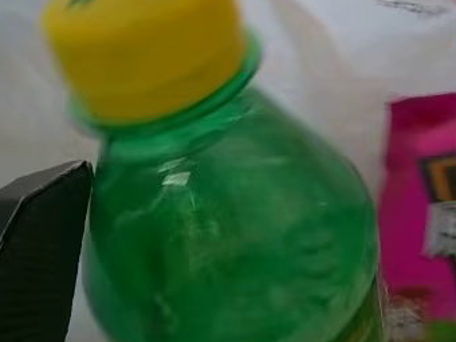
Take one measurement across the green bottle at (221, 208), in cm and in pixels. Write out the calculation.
Actual size: about 5.7 cm
Endpoints: (87, 230), (365, 185)
Apparent size = sqrt((365 - 87)^2 + (230 - 185)^2) = 282 px
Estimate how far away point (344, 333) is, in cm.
10.4
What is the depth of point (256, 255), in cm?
9.1
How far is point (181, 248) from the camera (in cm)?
9.0
